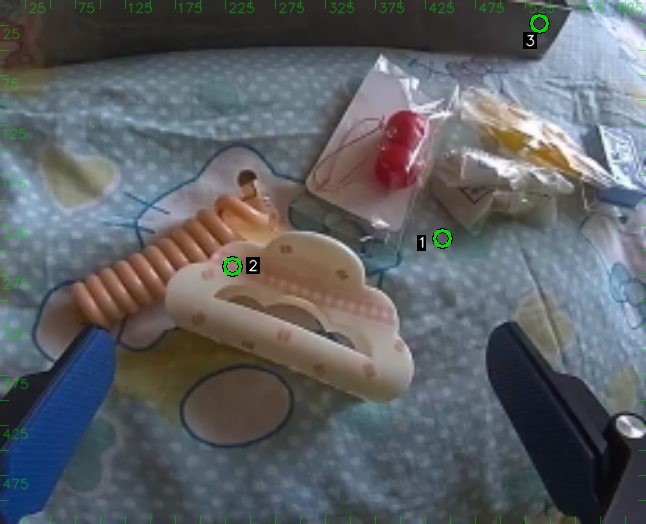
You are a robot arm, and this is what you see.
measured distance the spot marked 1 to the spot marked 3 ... 16.0 cm
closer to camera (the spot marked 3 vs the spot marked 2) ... The spot marked 2
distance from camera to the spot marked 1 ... 17.7 cm
